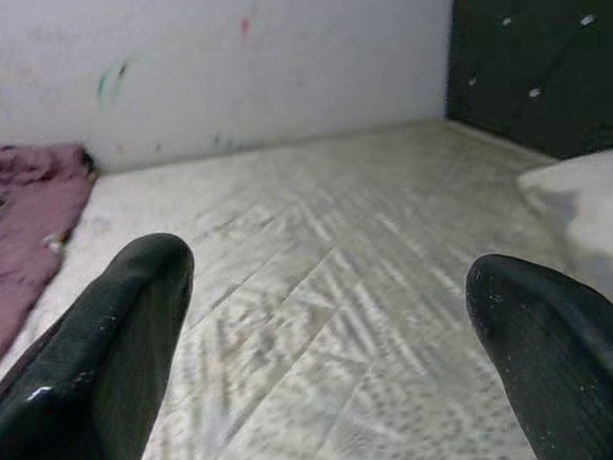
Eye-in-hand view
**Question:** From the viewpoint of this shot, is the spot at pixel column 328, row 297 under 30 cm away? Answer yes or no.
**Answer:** no

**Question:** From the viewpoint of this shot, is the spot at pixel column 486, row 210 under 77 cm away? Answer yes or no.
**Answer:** no

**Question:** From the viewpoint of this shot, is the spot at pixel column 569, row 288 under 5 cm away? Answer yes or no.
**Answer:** no

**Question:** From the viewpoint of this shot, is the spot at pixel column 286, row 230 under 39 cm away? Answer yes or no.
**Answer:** no

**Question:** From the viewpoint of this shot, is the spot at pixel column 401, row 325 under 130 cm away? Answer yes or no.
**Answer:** yes

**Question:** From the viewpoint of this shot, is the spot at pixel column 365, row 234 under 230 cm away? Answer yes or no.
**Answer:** yes

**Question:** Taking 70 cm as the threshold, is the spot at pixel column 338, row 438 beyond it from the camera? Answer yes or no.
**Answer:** no

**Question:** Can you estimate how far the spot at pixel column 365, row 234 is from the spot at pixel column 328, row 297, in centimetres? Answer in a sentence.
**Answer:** It comes to 22.5 cm.

